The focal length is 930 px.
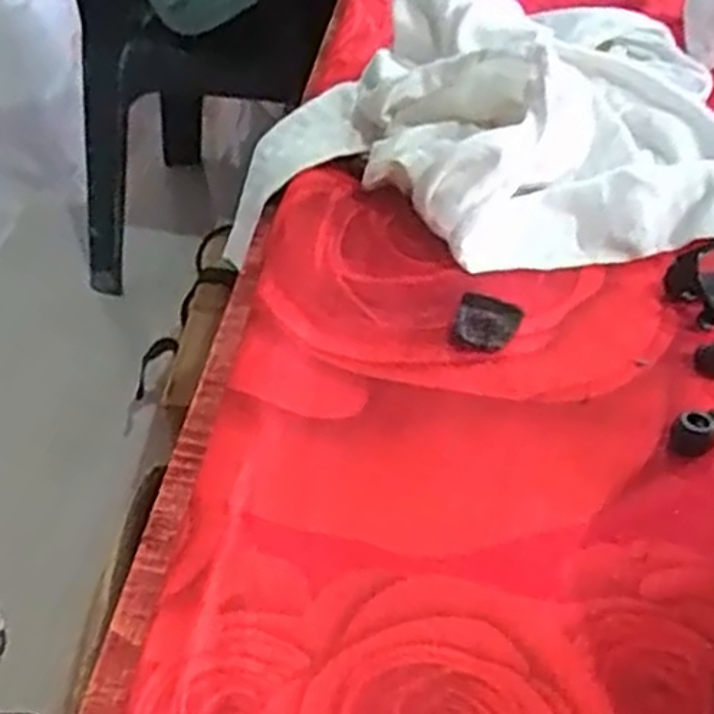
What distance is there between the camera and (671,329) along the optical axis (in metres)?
0.365

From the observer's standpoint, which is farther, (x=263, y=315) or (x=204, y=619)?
(x=263, y=315)

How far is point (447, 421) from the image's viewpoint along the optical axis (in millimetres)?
329

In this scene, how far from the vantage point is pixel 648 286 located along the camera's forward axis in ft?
1.264

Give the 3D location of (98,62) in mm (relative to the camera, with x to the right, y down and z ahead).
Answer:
(-277, -315, 1042)

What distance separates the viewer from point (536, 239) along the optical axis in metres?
0.411

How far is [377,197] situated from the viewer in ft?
1.449

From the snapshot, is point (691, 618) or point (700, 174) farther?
point (700, 174)

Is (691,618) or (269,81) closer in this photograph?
(691,618)

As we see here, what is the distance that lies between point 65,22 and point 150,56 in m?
1.120

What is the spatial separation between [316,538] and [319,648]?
40 millimetres

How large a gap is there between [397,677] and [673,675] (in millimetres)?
77

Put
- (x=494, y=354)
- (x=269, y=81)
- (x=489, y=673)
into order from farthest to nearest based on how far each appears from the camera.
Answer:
1. (x=269, y=81)
2. (x=494, y=354)
3. (x=489, y=673)

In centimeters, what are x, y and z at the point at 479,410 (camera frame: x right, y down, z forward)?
(4.4, 1.9, 33.4)

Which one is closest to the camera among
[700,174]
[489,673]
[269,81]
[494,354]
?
[489,673]

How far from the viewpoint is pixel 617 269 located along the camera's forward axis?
0.399 m

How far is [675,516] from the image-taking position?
0.294 meters

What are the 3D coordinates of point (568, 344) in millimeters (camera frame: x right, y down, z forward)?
(83, -5, 364)

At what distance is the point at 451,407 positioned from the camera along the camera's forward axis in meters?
0.334

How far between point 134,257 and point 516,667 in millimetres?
1205

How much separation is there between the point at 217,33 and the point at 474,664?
84.1cm

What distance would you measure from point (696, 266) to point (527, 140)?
0.277ft

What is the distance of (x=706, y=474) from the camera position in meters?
0.308
